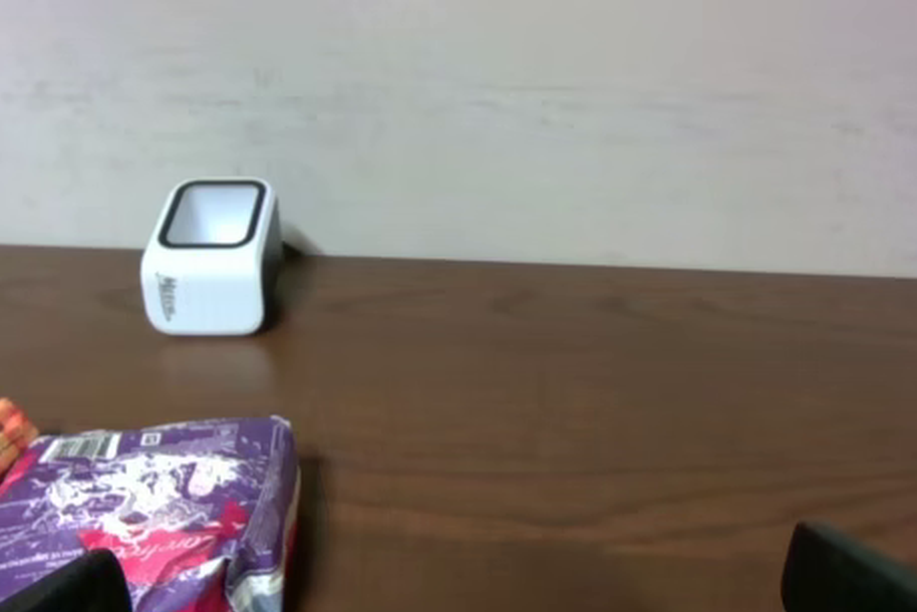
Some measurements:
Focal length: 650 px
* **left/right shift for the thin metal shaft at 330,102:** Can't see any thin metal shaft
